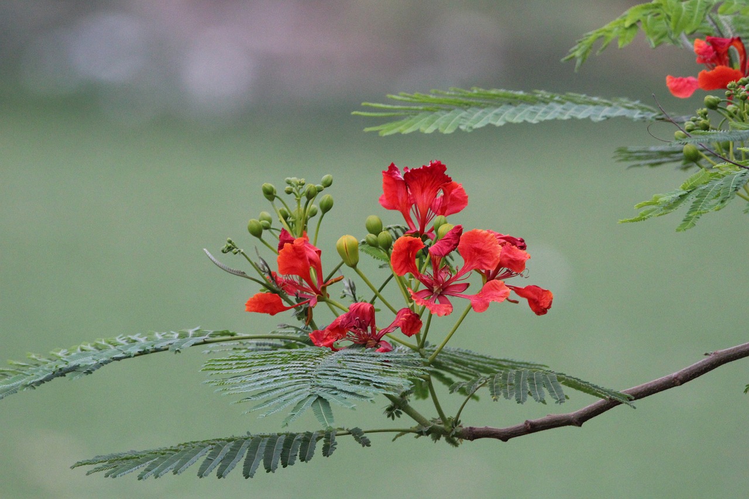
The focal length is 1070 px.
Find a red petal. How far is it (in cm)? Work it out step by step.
Pixel: (266, 303)
Opposite edges: (245, 303), (293, 307)
Size in pixels = √((293 - 245)² + (307 - 303)²) = 48 px
True size ≈ 3.9 cm
Depth = focal length · true size / size in pixels = 1070 · 3.9 / 48 = 86.9 cm
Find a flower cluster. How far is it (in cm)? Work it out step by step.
Pixel: (405, 260)
Opposite edges: (248, 300), (524, 247)
Size in pixels = √((524 - 248)² + (300 - 247)²) = 281 px
True size ≈ 22.7 cm
Depth = focal length · true size / size in pixels = 1070 · 22.7 / 281 = 86.4 cm
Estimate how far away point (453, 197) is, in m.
0.915
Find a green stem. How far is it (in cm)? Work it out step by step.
Pixel: (449, 335)
Opposite edges: (428, 363), (470, 306)
Size in pixels = √((470 - 428)² + (363 - 306)²) = 71 px
True size ≈ 5.7 cm
Depth = focal length · true size / size in pixels = 1070 · 5.7 / 71 = 85.9 cm
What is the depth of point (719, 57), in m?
1.055
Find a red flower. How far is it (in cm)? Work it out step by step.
Pixel: (444, 275)
Opposite edges: (392, 263), (502, 282)
Size in pixels = √((502 - 392)² + (282 - 263)²) = 112 px
True size ≈ 8.8 cm
Depth = focal length · true size / size in pixels = 1070 · 8.8 / 112 = 84.1 cm
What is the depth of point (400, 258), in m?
0.828
